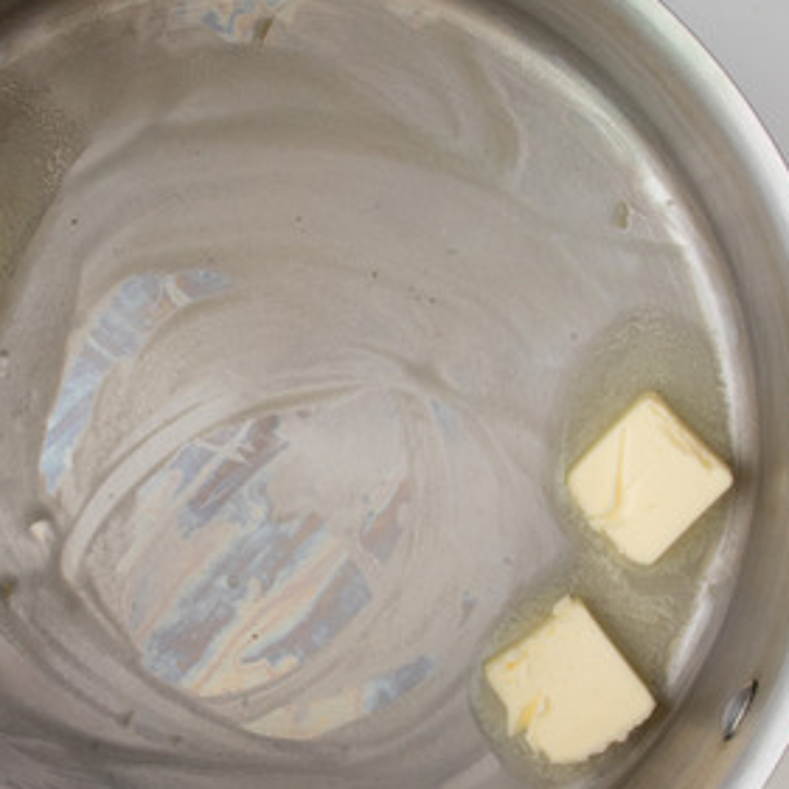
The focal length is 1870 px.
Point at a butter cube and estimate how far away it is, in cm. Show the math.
Position in the image: (647, 481)
Edges: (607, 537), (686, 425)
Size in pixels = √((686 − 607)² + (537 − 425)²) = 137 px
Physical size ≈ 3.2 cm
Depth = focal length × physical size ÷ size in pixels = 1870 × 3.2 ÷ 137 = 43.7 cm
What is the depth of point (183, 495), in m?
0.466
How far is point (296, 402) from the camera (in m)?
0.466
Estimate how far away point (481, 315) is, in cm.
46.2
